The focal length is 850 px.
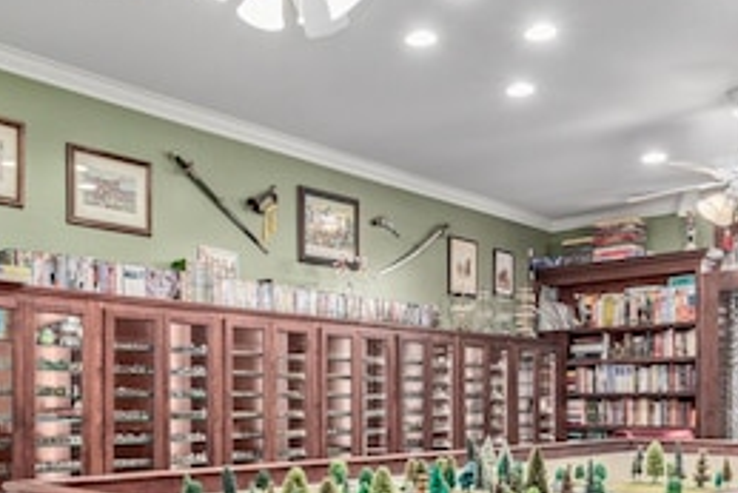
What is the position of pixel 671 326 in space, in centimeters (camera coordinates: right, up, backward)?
(271, -75, -781)

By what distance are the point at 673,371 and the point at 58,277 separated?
18.3ft

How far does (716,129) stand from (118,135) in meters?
4.05

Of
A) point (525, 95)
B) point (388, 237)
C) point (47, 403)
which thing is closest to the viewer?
point (47, 403)

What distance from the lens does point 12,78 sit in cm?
481

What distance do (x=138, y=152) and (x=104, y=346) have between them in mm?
1368

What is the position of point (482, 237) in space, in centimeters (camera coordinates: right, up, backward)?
(107, 4, -829)

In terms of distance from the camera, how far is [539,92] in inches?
218

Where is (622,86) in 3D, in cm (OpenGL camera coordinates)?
(151, 92, -545)

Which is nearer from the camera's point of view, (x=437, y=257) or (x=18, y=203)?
(x=18, y=203)

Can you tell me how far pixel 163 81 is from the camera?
5.20 metres

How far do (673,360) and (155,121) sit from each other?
197 inches

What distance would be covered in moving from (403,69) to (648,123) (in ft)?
6.51

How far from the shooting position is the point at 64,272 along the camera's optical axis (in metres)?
4.67

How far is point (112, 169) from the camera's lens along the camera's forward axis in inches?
205

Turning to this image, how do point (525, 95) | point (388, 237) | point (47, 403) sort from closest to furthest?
1. point (47, 403)
2. point (525, 95)
3. point (388, 237)

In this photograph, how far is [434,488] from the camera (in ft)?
6.80

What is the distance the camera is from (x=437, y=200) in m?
7.79

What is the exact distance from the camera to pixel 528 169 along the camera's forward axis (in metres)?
7.29

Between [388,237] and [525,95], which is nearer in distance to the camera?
[525,95]

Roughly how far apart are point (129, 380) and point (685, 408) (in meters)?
5.19

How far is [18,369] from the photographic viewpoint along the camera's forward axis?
4234 millimetres

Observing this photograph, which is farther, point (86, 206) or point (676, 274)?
point (676, 274)
